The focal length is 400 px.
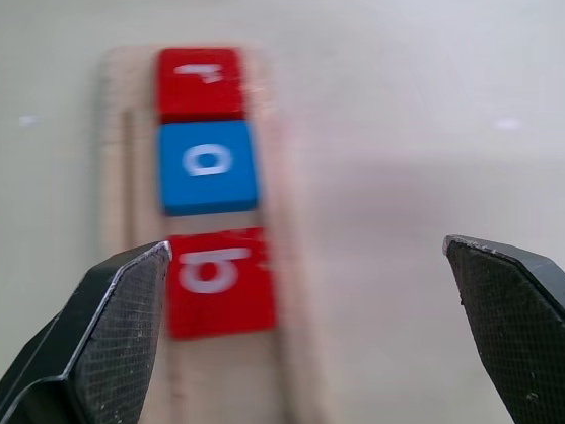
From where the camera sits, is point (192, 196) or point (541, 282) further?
point (192, 196)

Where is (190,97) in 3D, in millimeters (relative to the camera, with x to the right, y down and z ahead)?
(-33, -41, 144)

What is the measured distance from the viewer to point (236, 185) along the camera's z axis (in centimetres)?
13.3

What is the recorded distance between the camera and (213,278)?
0.117 metres

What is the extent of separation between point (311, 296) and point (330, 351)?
1.7cm

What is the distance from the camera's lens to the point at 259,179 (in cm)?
13.6

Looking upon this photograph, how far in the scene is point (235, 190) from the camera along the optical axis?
0.132m

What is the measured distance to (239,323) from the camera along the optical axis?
0.371 ft

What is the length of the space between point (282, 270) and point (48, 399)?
78 millimetres

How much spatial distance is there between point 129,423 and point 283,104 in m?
0.117

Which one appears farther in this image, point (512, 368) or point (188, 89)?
point (188, 89)

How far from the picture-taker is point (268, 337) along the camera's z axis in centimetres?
11.6

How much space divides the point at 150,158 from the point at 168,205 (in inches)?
0.80

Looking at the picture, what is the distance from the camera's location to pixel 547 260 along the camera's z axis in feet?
0.243

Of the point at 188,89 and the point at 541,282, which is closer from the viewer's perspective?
the point at 541,282

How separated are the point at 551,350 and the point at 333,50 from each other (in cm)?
13.7

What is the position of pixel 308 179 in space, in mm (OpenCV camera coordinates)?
(9, -11, 141)

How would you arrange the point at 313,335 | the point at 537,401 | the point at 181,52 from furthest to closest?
the point at 181,52
the point at 313,335
the point at 537,401

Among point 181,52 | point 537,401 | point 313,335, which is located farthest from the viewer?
point 181,52

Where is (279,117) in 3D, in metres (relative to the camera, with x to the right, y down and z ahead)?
(-0.001, -0.035, 0.149)

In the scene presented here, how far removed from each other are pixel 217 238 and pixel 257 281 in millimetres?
18

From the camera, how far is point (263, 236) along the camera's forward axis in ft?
0.413

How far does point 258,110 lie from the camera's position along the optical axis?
149 mm
